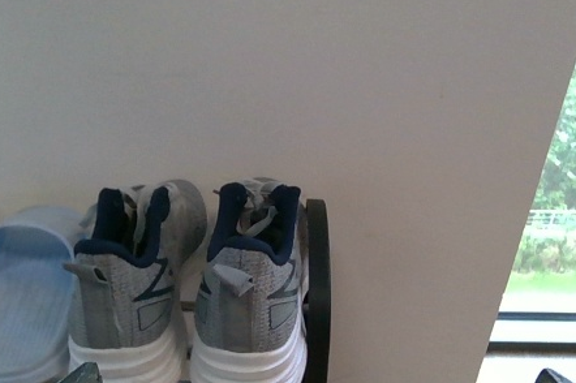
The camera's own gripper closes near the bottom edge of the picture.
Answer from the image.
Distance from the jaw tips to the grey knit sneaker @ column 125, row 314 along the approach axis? 8.5 inches.
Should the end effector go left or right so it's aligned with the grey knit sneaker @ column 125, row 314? Left.
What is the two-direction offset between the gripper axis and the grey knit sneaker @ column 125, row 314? 4.4 inches left; 5.4 inches down.
